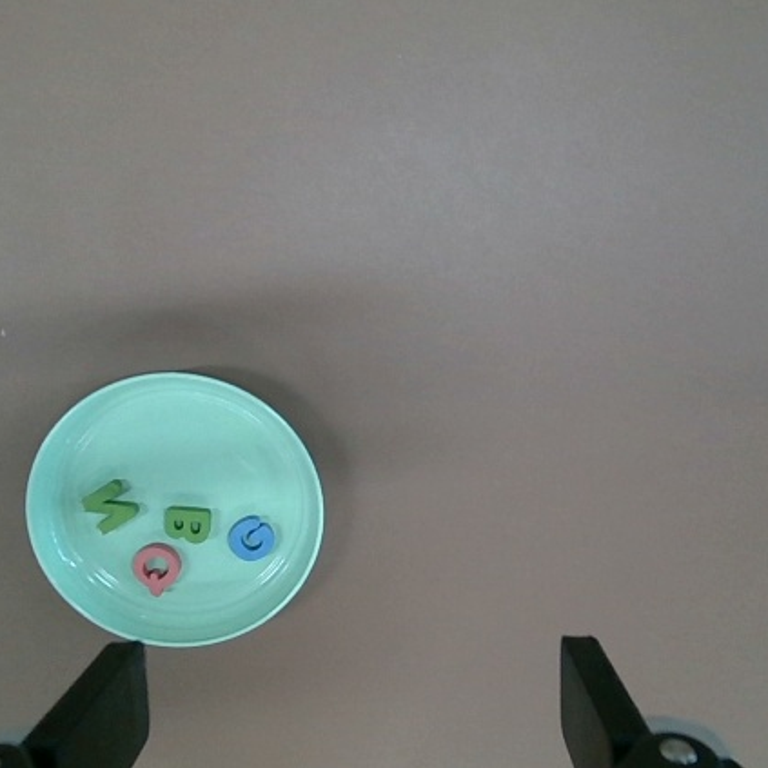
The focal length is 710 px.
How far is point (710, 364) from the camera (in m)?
0.51
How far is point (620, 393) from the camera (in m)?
0.51
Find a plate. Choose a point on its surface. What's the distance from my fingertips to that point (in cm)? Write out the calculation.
Where the fingertips would meet: at (353, 650), depth: about 16.4 cm
Plate: at (175, 496), depth: about 49.7 cm
Forward = object depth - fingertip depth = 49.7 - 16.4 = 33.3 cm
Right of the fingertips: about -14.8 cm
Down from the fingertips: about 1.2 cm
Distance = sqrt(forward^2 + right^2 + down^2) = sqrt(33.3^2 + (-14.8)^2 + 1.2^2) = 36.5 cm
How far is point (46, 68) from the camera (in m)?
0.44
